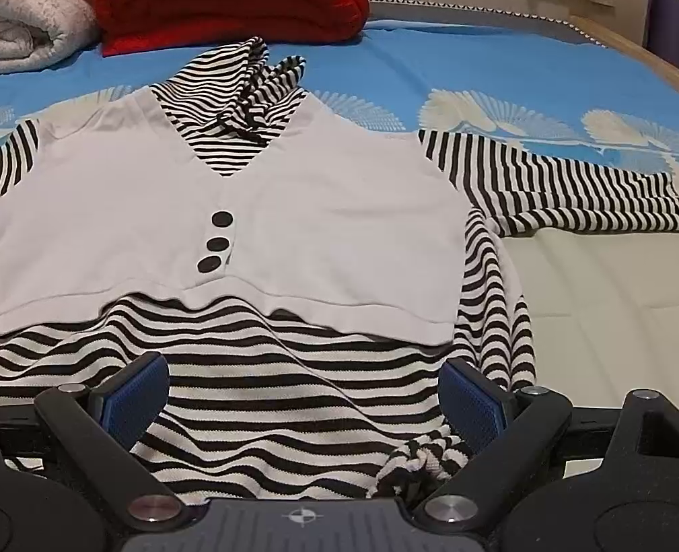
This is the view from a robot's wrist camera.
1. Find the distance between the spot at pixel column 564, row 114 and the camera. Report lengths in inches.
around 29.6 inches
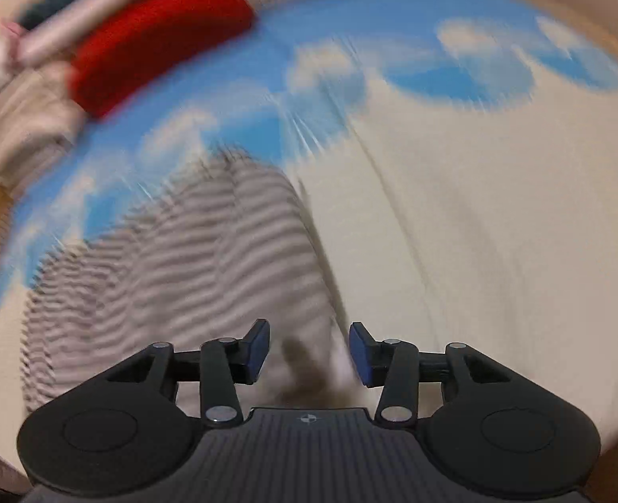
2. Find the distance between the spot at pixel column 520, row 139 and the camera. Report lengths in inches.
around 10.0 inches
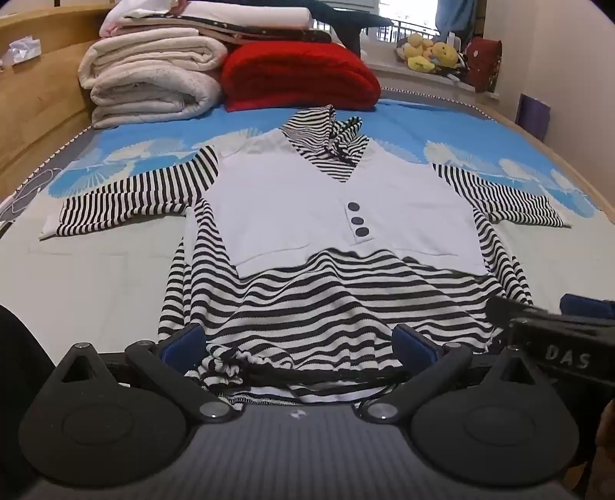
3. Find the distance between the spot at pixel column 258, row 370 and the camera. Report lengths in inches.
around 9.4 inches
